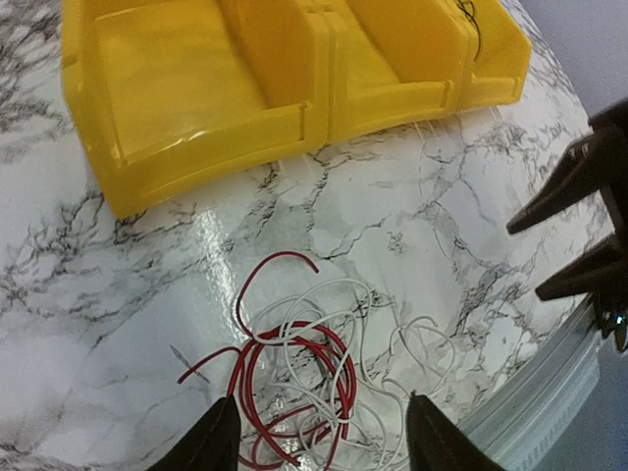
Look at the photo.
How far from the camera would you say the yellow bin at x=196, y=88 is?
18.7 cm
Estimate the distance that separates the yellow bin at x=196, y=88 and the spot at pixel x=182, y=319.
14.1 cm
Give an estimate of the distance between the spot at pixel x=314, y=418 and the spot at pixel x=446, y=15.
28.1 cm
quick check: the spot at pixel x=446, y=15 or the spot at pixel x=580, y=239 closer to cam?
the spot at pixel x=446, y=15
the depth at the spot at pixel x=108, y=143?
11.6 cm
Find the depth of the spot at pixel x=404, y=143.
24.2 cm
